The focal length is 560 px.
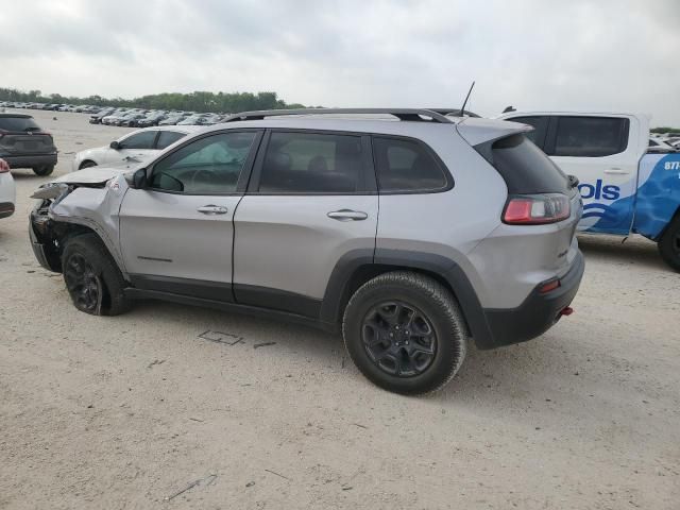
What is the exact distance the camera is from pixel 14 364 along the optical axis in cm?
379

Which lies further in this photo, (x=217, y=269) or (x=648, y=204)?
(x=648, y=204)

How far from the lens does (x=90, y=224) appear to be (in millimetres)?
4547

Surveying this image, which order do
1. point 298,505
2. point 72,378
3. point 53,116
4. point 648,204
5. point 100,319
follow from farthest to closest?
point 53,116
point 648,204
point 100,319
point 72,378
point 298,505

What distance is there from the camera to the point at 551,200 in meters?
3.26

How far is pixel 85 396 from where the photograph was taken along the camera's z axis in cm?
341

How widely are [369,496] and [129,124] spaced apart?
191 feet

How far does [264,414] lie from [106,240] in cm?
214

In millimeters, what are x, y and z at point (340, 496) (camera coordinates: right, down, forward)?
(2, 1118, 2598)

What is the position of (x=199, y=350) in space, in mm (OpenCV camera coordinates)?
(-1039, 701, 4145)

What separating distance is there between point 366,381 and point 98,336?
2.14 metres

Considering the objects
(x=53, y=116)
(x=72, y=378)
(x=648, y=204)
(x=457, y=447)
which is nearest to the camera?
(x=457, y=447)

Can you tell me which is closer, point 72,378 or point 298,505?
point 298,505

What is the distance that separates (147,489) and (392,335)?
5.25 ft

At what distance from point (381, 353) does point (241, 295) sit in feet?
3.63

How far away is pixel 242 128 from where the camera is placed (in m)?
4.05

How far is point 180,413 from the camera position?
3.25m

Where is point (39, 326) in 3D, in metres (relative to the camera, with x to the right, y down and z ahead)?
(-2.39, 0.57, 4.47)

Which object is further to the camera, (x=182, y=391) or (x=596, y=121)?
(x=596, y=121)

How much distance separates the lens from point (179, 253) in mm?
4164

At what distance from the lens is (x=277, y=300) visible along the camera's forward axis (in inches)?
151

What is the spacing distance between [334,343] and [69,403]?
1.88 meters

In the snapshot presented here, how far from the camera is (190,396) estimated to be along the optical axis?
3451 millimetres
